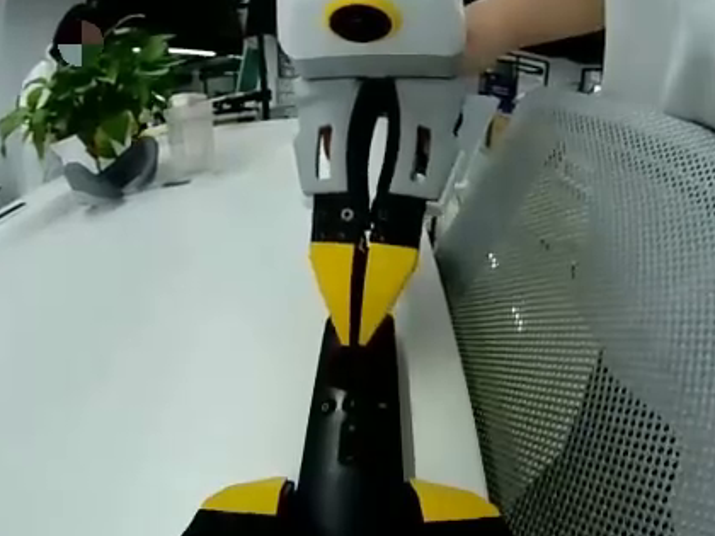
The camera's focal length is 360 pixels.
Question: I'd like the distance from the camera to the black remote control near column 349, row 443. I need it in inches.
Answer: About 4.6 inches.

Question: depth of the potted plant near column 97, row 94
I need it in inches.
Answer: About 16.4 inches.

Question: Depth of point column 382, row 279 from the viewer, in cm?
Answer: About 15.6 centimetres.

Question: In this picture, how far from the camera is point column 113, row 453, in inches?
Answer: About 4.9 inches.

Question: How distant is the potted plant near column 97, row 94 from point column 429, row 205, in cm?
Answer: About 57.5 centimetres.

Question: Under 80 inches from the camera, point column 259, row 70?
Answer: Yes.

